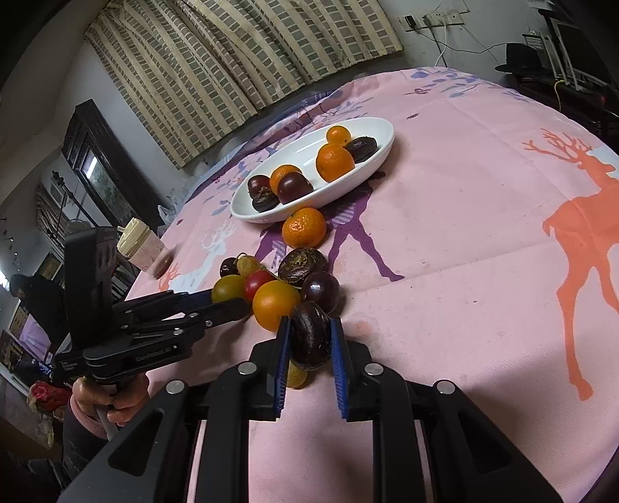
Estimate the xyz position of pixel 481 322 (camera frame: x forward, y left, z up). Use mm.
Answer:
(102, -92, -32)

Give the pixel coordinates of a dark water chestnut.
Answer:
(310, 334)

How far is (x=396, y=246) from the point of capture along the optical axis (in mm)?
175

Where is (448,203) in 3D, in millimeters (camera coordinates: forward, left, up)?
(171, -115, 50)

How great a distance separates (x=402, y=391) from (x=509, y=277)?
0.104 meters

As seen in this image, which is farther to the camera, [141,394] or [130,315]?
[130,315]

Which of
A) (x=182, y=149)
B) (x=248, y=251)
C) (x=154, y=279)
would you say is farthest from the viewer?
(x=182, y=149)

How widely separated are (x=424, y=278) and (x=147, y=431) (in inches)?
6.30

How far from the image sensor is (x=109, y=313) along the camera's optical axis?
0.139 m

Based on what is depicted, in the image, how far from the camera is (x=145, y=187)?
1.414 m

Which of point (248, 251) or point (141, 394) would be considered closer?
point (141, 394)

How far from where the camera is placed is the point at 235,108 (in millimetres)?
906

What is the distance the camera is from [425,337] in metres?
0.117

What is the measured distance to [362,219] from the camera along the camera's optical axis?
0.710 ft

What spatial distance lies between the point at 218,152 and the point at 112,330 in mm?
1396

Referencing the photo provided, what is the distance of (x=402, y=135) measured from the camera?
0.288 metres

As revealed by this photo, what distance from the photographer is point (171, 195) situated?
1.521 m

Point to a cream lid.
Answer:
(133,236)

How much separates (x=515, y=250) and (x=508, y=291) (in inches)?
1.26
